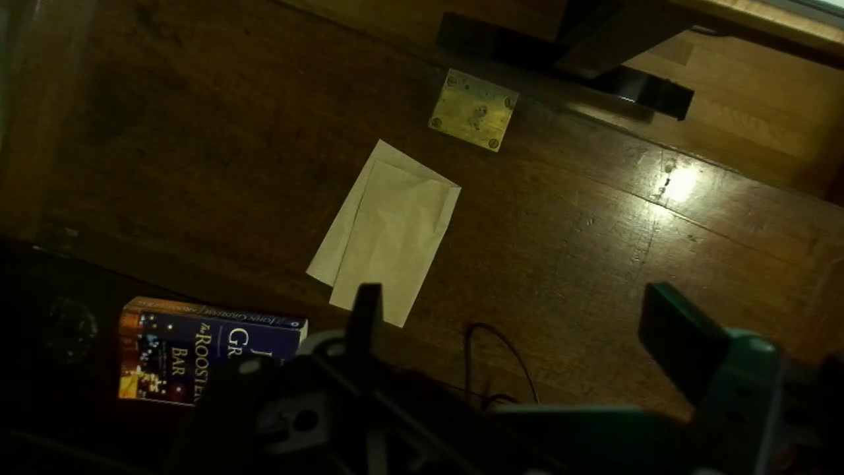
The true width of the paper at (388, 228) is 11.5 cm.
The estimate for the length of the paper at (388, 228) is 17.7 cm.
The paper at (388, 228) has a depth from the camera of 52.6 cm.
